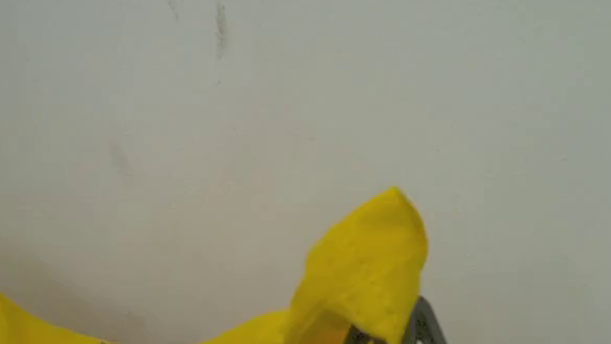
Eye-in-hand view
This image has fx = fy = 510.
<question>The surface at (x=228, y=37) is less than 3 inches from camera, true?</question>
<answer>Nope</answer>
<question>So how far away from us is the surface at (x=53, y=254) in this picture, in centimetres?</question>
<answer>Around 25.2 centimetres</answer>
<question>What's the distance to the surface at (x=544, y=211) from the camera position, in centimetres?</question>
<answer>Around 16.3 centimetres</answer>
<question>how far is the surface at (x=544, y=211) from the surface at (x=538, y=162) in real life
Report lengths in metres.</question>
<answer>Around 0.019 metres</answer>
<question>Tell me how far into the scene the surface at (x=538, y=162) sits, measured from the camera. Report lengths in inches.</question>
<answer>Around 6.2 inches</answer>
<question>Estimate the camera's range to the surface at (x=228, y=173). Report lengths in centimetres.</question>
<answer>Around 20.0 centimetres</answer>
